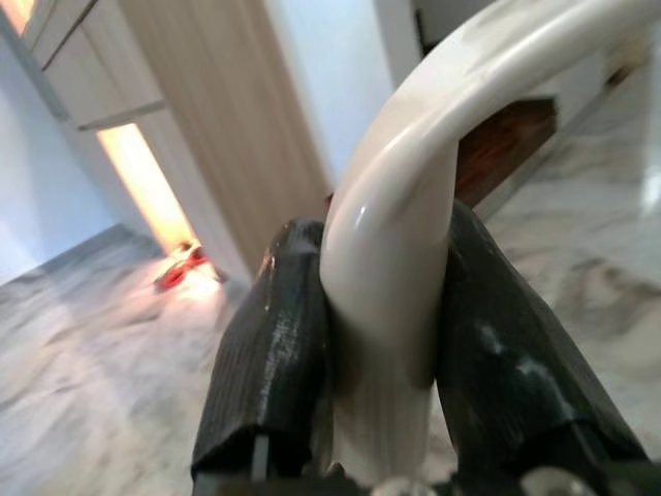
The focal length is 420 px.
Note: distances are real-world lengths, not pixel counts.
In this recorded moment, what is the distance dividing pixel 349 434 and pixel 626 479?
0.049 m

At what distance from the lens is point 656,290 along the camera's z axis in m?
0.983

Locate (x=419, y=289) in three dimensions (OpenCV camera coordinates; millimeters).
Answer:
(13, 7, 62)

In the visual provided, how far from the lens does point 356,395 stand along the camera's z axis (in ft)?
0.242

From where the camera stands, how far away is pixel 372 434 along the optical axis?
3.20 inches

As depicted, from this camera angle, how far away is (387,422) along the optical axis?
8.0 cm

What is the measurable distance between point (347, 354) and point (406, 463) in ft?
0.138

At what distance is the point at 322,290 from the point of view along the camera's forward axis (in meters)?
0.067

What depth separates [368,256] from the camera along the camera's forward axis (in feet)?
0.198

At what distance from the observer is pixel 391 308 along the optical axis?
0.064 meters

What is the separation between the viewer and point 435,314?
64 mm

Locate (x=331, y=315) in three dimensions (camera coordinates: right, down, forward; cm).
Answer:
(0.0, 1.2, 6.8)

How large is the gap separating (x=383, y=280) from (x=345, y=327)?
0.011 meters

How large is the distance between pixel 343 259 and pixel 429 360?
25mm

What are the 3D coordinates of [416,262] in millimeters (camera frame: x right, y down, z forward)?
(12, 3, 60)

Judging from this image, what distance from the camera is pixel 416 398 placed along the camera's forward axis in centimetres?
8.0

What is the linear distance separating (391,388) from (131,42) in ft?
4.017

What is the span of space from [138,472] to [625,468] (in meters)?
1.180
